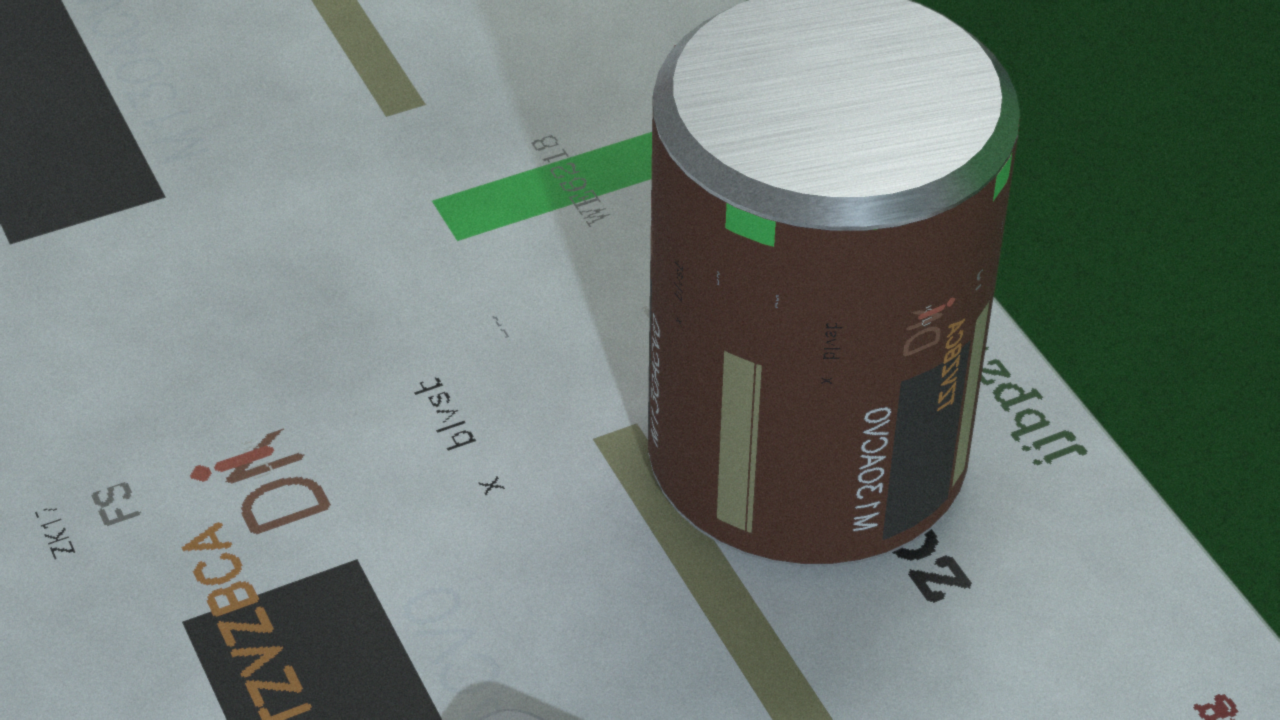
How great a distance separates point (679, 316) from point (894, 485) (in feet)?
0.20

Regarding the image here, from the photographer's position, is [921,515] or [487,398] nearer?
[921,515]

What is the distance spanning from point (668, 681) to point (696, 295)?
8.6 centimetres

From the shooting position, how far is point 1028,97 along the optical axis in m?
2.08

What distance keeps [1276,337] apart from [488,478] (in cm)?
140.4

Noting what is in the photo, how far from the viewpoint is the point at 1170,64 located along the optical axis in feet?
6.92

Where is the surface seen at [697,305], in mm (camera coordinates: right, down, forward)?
(12, -11, 513)

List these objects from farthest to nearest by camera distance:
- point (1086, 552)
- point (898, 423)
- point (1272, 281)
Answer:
point (1272, 281), point (1086, 552), point (898, 423)

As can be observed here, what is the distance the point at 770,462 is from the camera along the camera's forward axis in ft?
1.75

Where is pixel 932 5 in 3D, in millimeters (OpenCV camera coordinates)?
(252, -306, 2162)

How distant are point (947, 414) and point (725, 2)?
0.672 feet

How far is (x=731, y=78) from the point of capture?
50.5 centimetres

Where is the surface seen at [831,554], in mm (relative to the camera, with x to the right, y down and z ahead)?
(42, 43, 551)

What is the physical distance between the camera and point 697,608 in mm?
551

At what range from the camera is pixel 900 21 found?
0.52 meters

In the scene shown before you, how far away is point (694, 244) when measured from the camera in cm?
50.2

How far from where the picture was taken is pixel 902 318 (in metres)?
0.50

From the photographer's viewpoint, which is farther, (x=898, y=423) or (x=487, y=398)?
(x=487, y=398)

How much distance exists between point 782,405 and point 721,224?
0.153 feet

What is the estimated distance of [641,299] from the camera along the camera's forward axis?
61.8 cm

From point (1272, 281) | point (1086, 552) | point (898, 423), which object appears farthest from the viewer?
point (1272, 281)

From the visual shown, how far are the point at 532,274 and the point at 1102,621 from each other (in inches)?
6.61

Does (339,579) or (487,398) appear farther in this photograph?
(487,398)
